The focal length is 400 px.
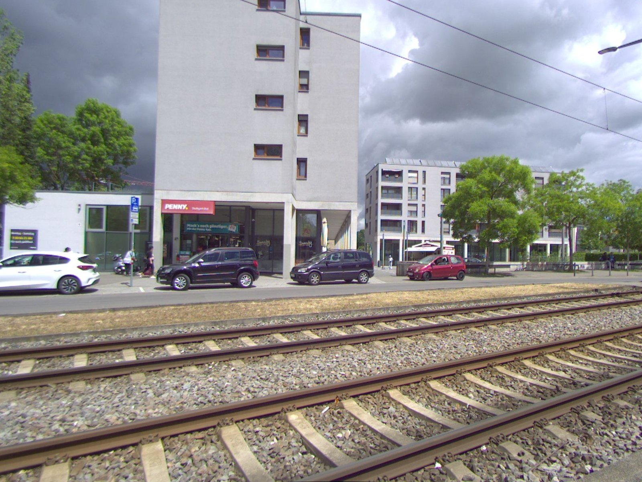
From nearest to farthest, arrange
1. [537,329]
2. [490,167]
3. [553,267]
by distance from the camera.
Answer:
[537,329]
[490,167]
[553,267]

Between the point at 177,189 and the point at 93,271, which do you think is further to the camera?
the point at 177,189

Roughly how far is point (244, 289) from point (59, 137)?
37.5 m

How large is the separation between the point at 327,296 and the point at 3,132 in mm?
33404

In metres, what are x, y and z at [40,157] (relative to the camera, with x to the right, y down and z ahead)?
(-27.55, -7.86, 40.08)

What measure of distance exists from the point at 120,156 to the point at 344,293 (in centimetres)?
4598

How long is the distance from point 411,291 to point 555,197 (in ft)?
73.8

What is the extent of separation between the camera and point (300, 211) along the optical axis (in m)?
27.4

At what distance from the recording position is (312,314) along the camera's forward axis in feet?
30.6

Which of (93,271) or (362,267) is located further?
(362,267)

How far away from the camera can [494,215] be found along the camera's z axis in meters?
29.4

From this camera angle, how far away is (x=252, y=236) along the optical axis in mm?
27474

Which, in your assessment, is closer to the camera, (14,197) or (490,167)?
(14,197)

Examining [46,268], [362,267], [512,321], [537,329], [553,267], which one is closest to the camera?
[537,329]

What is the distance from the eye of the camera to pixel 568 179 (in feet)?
101

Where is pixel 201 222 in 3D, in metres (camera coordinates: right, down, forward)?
(-7.60, -1.12, 25.60)

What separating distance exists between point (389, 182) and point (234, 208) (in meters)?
44.0

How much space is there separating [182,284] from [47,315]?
24.2 ft

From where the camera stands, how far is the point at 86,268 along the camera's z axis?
1468 cm

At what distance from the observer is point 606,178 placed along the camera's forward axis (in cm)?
3611

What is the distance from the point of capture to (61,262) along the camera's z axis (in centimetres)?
1428

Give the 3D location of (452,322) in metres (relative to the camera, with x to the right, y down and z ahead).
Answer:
(2.84, 1.69, 8.42)

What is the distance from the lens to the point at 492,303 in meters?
11.5
